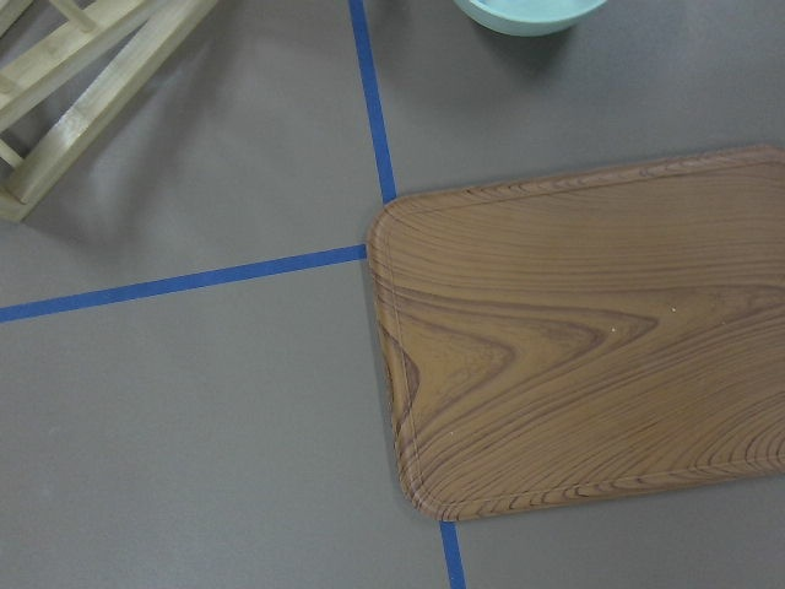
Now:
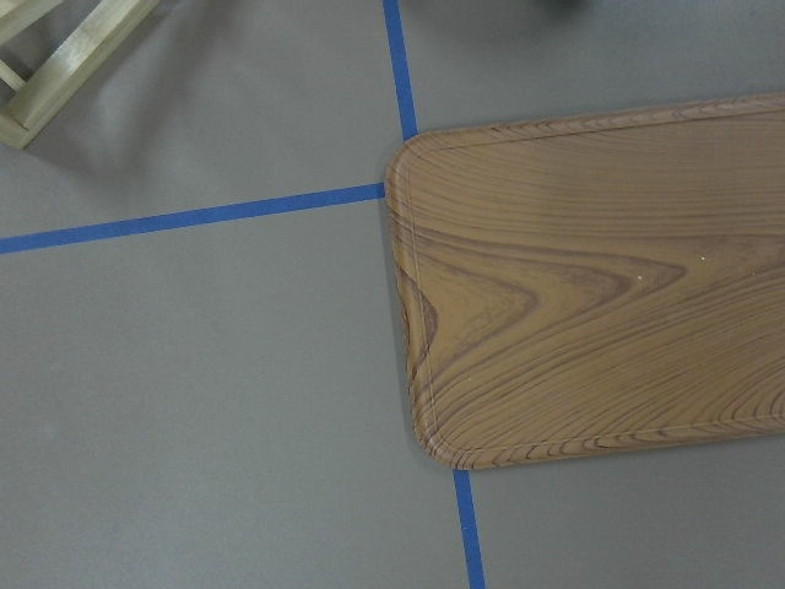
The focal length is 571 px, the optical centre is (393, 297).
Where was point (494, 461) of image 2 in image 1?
[478, 513]
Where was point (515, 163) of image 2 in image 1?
[490, 224]
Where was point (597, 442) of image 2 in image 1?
[578, 491]
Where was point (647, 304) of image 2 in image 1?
[621, 356]
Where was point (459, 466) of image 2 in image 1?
[444, 518]
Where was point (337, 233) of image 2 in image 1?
[322, 294]
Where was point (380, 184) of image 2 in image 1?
[362, 246]
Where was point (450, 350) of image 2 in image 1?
[433, 405]
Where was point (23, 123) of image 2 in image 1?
[21, 198]
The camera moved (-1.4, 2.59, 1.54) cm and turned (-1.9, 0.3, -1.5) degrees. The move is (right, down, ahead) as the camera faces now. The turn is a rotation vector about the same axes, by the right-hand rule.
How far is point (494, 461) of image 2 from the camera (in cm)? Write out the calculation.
Match in image 1: (478, 513)
Lens distortion: small
Without the rotation = (478, 513) rotated by (1.9, -0.3, 1.5) degrees = (469, 494)
Parallax in y = 494 - 461 = 33 px
Pixels from centre = 494 - 297 = 197 px
Depth = (focal length * move down - pixels from centre * move ahead) / parallax = (571 * 2.59 - 197 * 1.54) / 33 = (1478.89 - 303.38) / 33 = 1175.51 / 33 = 35.6 cm
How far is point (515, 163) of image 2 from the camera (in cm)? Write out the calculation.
Match in image 1: (490, 224)
Lens distortion: small
Without the rotation = (490, 224) rotated by (1.9, -0.3, 1.5) degrees = (490, 207)
Parallax in y = 207 - 163 = 44 px
Pixels from centre = 207 - 297 = -90 px
Depth = (focal length * move down - pixels from centre * move ahead) / parallax = (571 * 2.59 - (-90) * 1.54) / 44 = (1478.89 - (-138.6)) / 44 = 1617.49 / 44 = 36.8 cm
